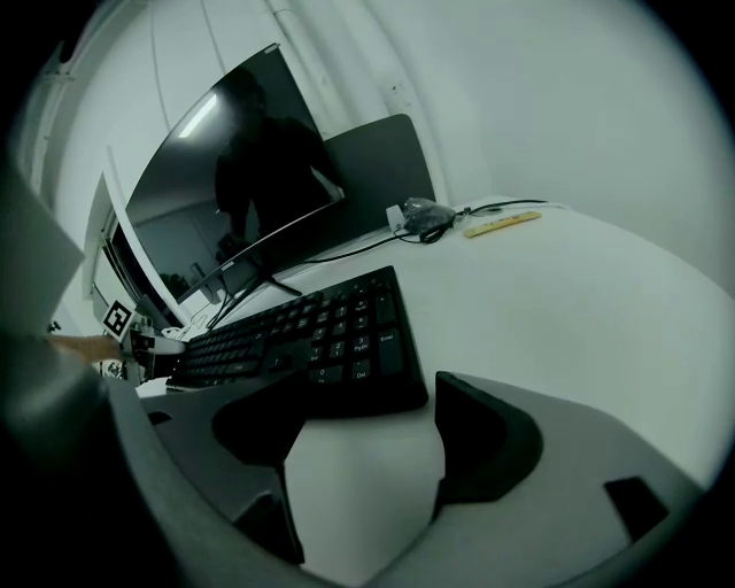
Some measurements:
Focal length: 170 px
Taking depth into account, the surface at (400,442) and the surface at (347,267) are 0.284 m apart.
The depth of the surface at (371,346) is 0.102 m.
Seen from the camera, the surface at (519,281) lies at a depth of 0.137 m.
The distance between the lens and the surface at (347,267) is 0.325 m.
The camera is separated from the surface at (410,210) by 0.331 m.
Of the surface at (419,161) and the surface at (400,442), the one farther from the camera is the surface at (419,161).
